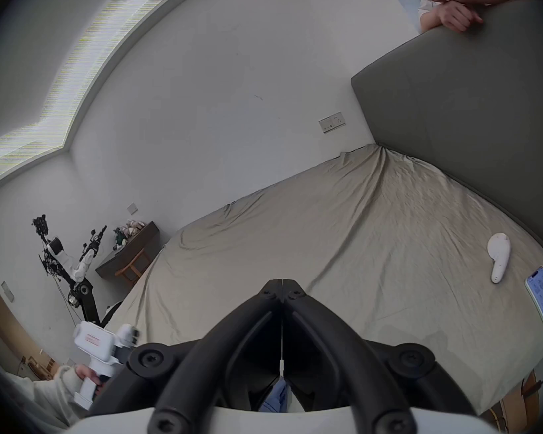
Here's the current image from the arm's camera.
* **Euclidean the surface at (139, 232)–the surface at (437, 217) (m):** 2.25
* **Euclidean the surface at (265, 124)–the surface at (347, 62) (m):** 0.75
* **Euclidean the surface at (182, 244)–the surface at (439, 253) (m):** 1.49
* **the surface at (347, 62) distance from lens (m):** 0.92
